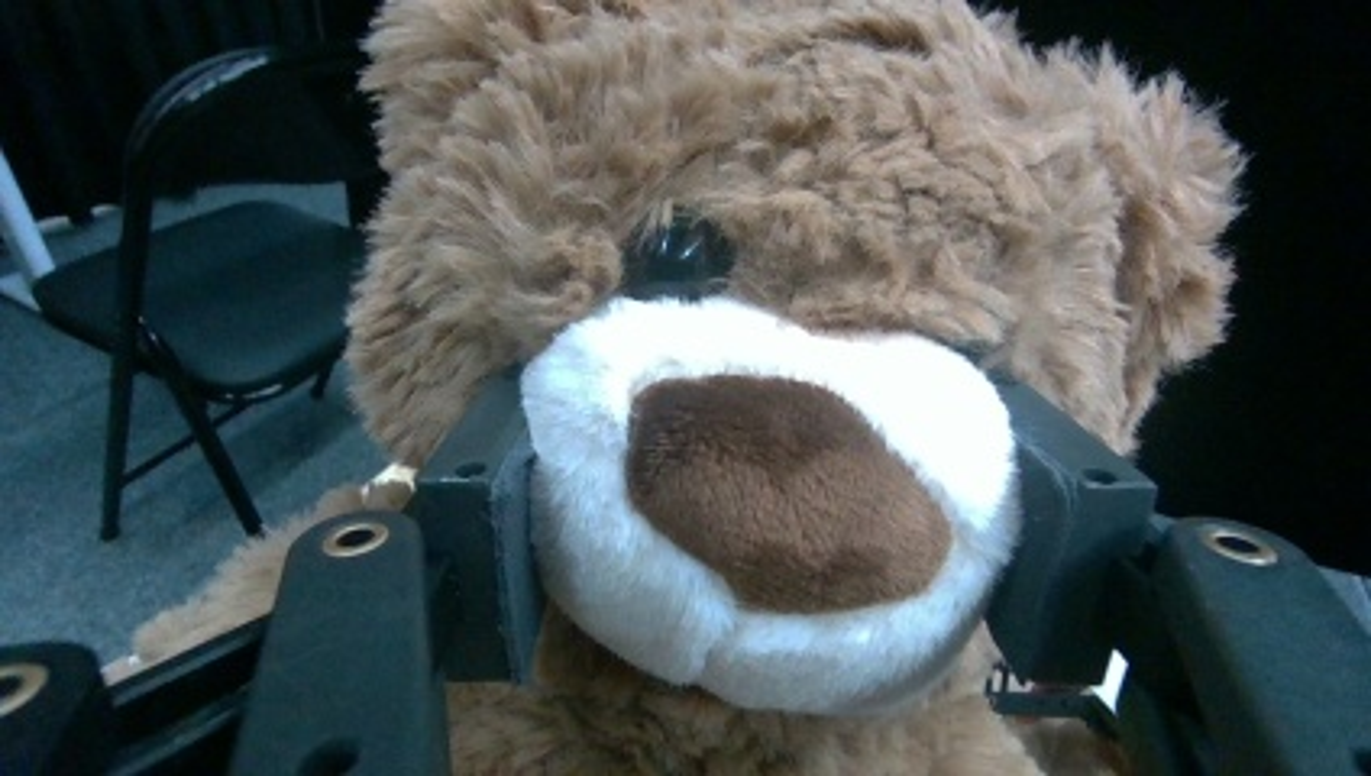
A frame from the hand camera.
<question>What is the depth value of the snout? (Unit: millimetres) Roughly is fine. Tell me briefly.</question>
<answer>Maybe 78 mm.</answer>
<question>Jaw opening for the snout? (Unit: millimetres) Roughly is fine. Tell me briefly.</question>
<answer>Somewhere near 35 mm.</answer>
